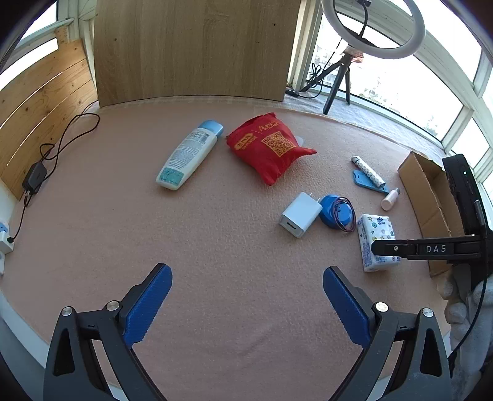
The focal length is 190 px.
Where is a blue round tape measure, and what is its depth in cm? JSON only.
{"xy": [343, 210], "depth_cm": 23.7}
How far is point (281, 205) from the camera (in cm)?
24.8
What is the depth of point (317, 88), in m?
0.496
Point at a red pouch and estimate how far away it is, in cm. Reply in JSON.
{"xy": [262, 142], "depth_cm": 24.9}
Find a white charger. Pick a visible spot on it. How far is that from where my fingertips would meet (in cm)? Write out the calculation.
Where the fingertips would meet: at (247, 260), depth ≈ 13.1 cm
White charger: at (303, 209), depth ≈ 22.1 cm
Forward = object depth - fingertip depth = 22.1 - 13.1 = 9.0 cm
Right of the fingertips ≈ 6.8 cm
Down from the fingertips ≈ -3.6 cm
Total distance = √(forward² + right² + down²) = √(9.0² + 6.8² + (-3.6)²) = 11.8 cm
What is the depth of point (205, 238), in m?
0.214
